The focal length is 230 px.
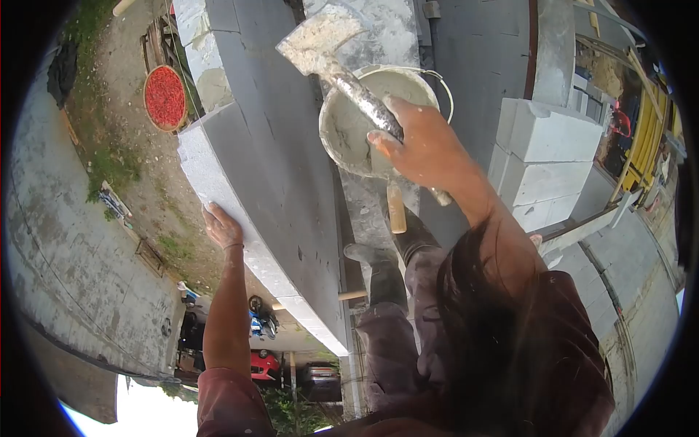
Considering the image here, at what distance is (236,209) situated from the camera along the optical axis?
46.5 cm

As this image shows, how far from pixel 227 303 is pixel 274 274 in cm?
28.7

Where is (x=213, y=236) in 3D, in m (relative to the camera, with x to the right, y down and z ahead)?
(-0.330, 0.050, 0.462)

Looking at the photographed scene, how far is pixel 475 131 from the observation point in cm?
188.1

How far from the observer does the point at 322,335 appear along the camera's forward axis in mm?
1047

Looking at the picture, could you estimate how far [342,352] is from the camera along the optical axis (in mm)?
1312

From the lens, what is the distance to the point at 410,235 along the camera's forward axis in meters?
0.589

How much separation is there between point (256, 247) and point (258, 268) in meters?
0.097

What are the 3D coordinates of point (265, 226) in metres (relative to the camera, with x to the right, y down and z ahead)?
(-0.227, 0.029, 0.560)

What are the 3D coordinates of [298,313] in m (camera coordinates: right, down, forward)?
(-0.215, 0.398, 0.832)

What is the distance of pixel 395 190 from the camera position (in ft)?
1.676

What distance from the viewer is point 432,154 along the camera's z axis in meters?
0.210

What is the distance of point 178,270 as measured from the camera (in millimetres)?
4444

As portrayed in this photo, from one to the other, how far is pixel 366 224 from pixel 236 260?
0.619m

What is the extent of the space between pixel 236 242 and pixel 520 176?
3.037 feet

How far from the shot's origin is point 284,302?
76.3 centimetres
